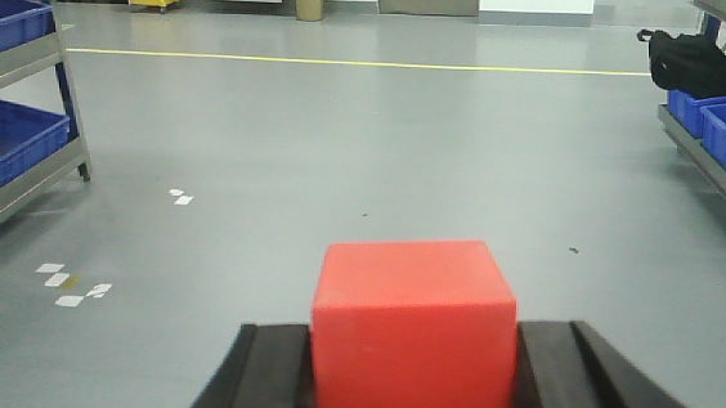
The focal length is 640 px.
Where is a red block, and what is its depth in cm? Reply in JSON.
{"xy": [413, 318], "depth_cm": 11.1}
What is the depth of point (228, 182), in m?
2.456
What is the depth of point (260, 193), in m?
2.368
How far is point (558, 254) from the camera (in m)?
2.008
